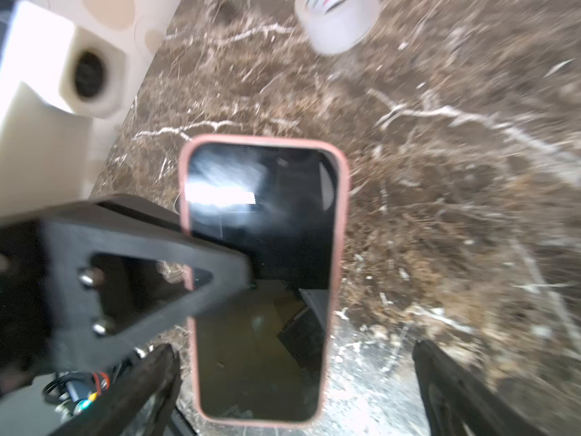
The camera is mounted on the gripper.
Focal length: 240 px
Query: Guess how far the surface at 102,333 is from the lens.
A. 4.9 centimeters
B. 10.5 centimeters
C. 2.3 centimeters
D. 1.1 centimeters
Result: B
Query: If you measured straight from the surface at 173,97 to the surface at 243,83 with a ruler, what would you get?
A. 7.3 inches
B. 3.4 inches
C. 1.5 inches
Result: A
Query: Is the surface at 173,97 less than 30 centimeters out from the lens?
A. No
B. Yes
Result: A
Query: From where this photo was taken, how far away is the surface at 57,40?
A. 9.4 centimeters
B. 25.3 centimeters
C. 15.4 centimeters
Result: A
